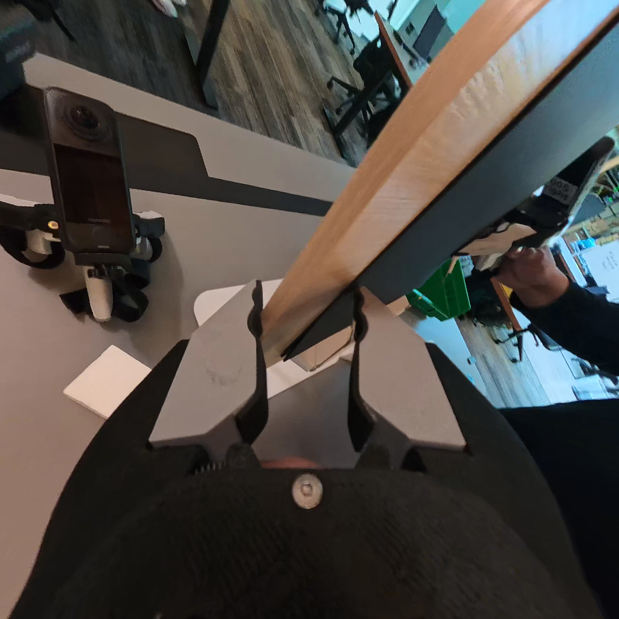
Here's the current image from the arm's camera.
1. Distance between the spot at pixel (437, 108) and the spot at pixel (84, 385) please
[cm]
29.2 cm
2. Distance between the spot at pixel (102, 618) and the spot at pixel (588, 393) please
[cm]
651.0 cm
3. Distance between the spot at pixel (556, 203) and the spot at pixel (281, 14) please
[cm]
392.3 cm
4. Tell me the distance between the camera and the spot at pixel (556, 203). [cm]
34.5 cm
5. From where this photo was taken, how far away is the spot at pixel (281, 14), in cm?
277.8 cm
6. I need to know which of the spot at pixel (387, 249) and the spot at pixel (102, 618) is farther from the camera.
the spot at pixel (387, 249)
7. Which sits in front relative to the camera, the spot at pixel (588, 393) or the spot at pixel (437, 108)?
the spot at pixel (437, 108)
